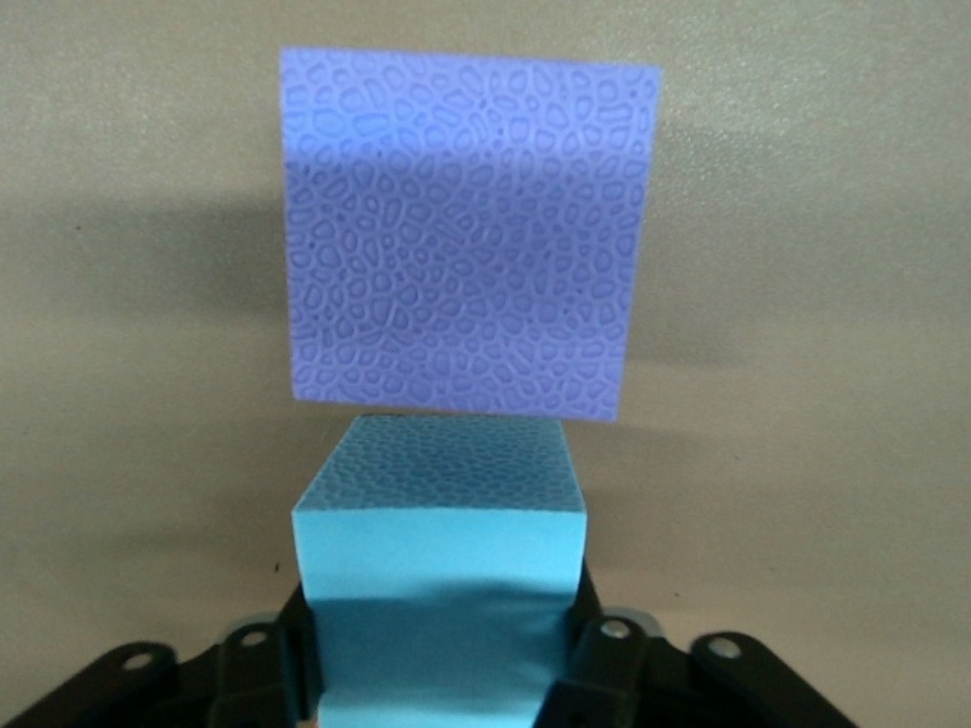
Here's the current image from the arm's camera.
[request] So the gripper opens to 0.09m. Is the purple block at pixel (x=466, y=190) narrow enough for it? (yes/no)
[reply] Yes
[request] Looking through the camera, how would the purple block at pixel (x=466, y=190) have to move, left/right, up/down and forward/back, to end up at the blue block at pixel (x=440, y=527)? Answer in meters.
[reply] Left: 0.006m, down: 0.060m, forward: 0.026m
